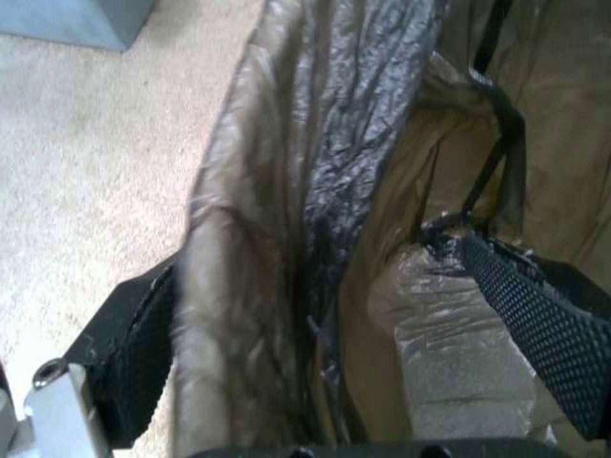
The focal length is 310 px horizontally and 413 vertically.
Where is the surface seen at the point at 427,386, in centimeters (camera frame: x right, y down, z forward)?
(11.3, 10.3, 28.8)

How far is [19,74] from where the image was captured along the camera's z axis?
0.518 metres

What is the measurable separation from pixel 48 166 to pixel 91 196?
0.094 m

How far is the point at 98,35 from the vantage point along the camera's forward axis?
49.7 cm

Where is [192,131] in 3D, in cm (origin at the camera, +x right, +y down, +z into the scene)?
(-15.5, -10.9, 43.4)

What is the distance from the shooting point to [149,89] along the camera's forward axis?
0.475 meters

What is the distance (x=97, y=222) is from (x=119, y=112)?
5.53 inches

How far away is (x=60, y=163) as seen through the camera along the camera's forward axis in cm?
44.9

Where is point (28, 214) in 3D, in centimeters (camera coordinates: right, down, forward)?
(-37.7, -2.4, 42.5)

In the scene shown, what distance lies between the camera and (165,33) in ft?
1.670

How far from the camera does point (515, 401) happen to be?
0.885ft

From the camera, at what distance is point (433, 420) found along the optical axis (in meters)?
0.282

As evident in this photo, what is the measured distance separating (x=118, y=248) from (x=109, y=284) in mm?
34

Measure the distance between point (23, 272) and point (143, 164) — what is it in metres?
0.178

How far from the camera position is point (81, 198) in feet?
1.383

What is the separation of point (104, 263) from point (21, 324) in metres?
0.111

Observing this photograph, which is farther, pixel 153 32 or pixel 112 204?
pixel 153 32

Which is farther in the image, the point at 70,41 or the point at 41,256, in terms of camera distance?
the point at 70,41

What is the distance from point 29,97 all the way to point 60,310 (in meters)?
0.303

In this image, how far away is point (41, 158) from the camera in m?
0.456
